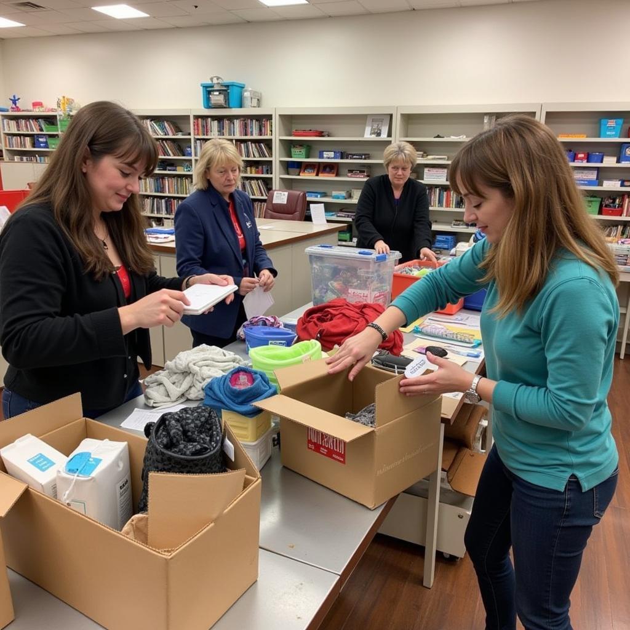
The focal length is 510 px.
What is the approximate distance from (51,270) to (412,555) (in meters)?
1.76

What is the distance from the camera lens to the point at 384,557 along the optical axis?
211cm

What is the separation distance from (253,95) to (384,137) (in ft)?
6.06

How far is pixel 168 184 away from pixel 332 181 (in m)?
2.45

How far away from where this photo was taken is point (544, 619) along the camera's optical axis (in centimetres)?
114

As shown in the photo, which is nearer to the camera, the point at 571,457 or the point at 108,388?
the point at 571,457

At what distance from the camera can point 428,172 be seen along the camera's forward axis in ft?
19.1

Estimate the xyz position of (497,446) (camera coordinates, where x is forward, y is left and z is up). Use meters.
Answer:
(1.24, -0.44, -0.32)

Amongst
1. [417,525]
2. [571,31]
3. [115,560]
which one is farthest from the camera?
[571,31]

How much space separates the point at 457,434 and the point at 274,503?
4.26 ft

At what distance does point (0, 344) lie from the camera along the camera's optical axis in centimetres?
122

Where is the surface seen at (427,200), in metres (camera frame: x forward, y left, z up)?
(3.60, -0.78, 0.80)

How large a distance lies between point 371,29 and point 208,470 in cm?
631

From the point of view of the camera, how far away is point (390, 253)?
2.66 metres

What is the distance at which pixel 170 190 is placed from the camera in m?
7.39

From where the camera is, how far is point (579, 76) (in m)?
5.27

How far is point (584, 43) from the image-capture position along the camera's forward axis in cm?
518

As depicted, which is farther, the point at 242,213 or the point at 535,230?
the point at 242,213

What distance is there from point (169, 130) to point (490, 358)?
22.5ft

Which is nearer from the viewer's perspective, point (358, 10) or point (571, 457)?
point (571, 457)

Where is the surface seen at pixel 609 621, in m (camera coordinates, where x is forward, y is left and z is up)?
(1.82, -1.04, -1.08)

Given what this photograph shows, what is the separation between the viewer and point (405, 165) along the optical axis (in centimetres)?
340

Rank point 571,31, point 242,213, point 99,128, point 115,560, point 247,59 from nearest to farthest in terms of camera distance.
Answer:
point 115,560 < point 99,128 < point 242,213 < point 571,31 < point 247,59
